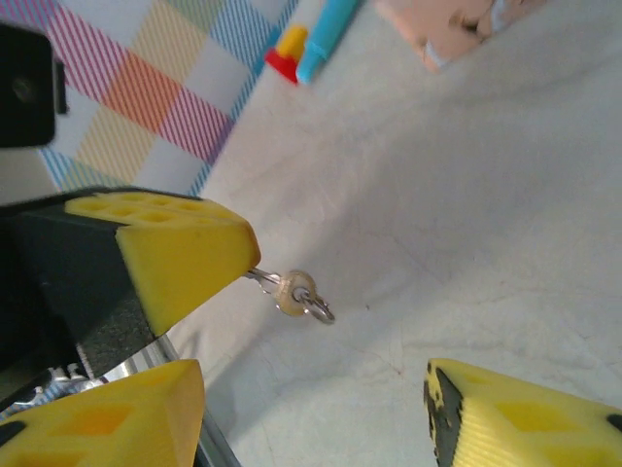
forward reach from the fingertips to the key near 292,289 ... 0.04 metres
